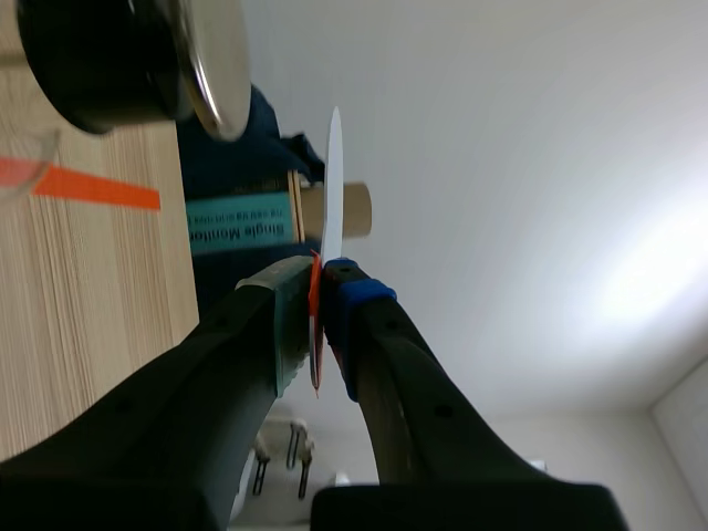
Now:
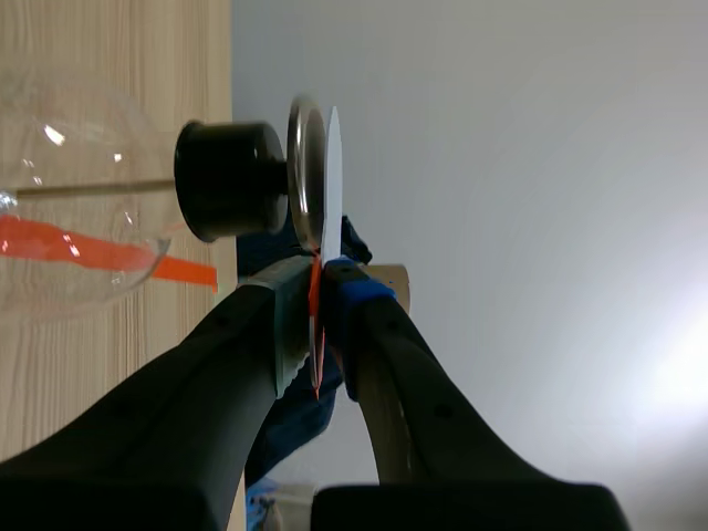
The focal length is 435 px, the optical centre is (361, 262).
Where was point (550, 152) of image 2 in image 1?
[517, 59]
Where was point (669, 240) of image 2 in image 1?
[631, 153]
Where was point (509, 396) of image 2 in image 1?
[472, 311]
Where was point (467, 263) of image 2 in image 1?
[431, 181]
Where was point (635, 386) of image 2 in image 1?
[589, 296]
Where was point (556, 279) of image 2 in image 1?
[520, 195]
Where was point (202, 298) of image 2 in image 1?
[144, 223]
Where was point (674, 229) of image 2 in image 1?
[636, 141]
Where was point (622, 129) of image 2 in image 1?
[592, 34]
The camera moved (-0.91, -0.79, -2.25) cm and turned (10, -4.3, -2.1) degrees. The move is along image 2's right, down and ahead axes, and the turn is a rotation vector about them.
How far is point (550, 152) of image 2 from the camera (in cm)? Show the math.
Match in image 1: (517, 59)
Lens distortion: small
With the camera's turn undone = (517, 59) rotated by (-10, 4.3, 2.1) degrees = (550, 147)
Disparity in y = 147 - 152 = -5 px, too small to triangulate
Depth ≈ 100.3 cm
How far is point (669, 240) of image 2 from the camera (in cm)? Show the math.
Match in image 1: (631, 153)
Lens distortion: small
With the camera's turn undone = (631, 153) rotated by (-10, 4.3, 2.1) degrees = (673, 238)
Disparity in x = 673 - 669 = 4 px, too small to triangulate
Depth ≈ 112.9 cm
